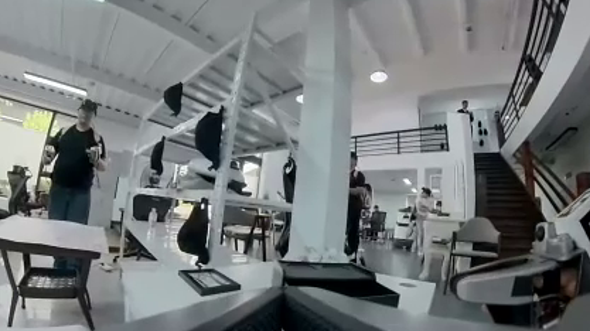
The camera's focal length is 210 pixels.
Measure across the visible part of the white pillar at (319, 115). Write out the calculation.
Physical size ~ 28.1 cm
Endpoints: (301, 114), (349, 118)
Size in the image = sqrt((349 - 301)**2 + (118 - 114)**2) = 48 px
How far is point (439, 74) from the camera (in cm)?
484.0
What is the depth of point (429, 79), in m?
5.017
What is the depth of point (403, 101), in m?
5.857
